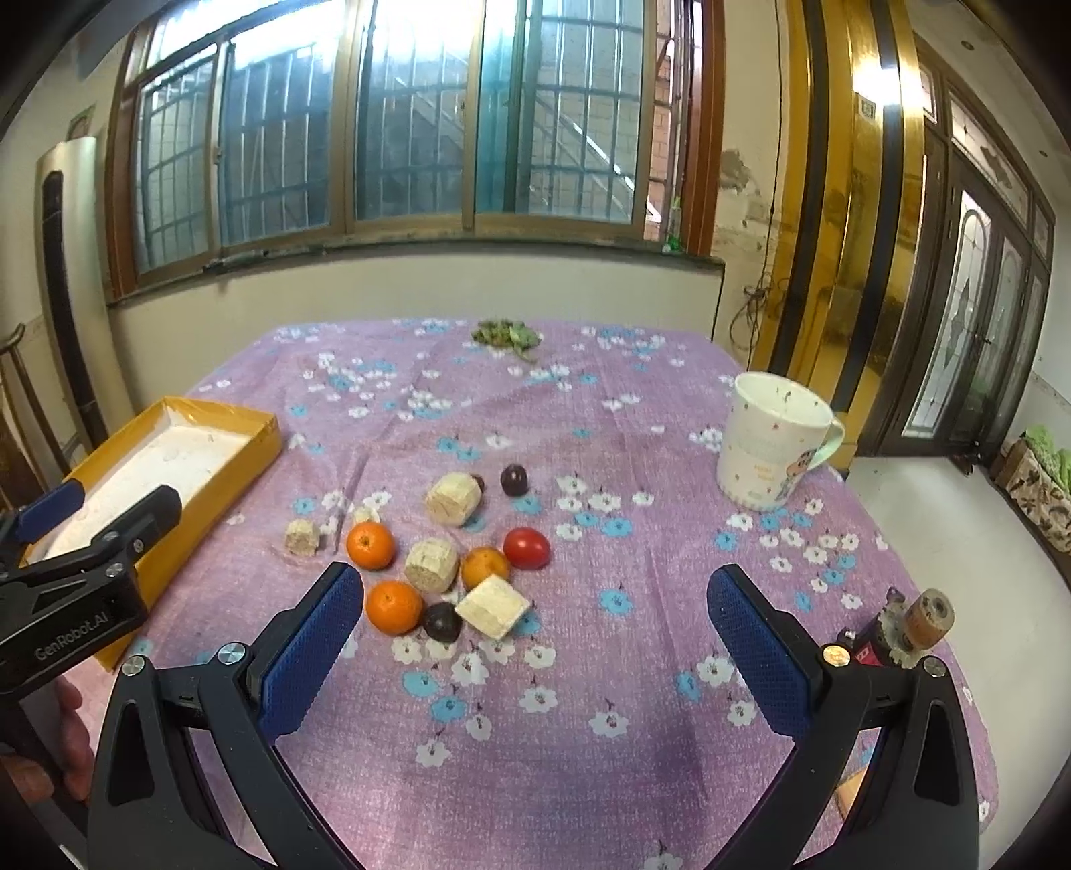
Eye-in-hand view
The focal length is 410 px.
Q: To widen the gap between the red tomato @ (x=527, y=547) and the white mug by nudging only the white mug, which side of the white mug do you touch, right or left, in the camera's view?
A: Left.
Q: Which way would a fan aimed from the red tomato @ (x=527, y=547) at the white mug push the air, right or left as seen by the camera?
A: Right.
